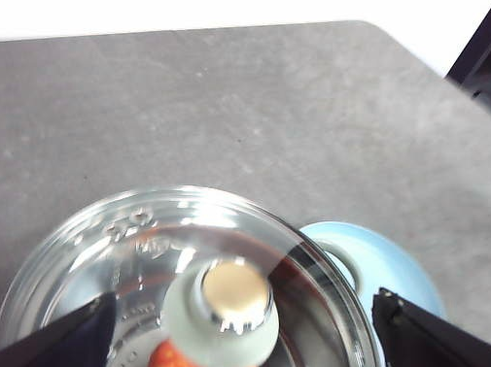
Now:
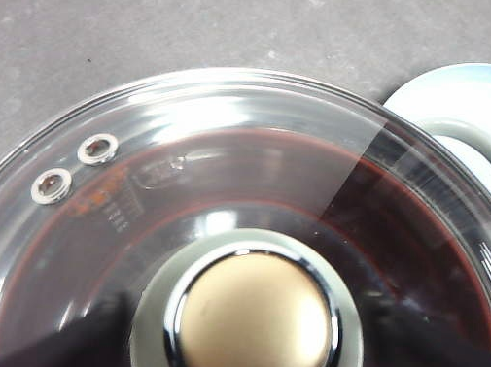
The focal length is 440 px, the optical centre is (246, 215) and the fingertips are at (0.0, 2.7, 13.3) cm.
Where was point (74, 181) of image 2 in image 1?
[126, 231]
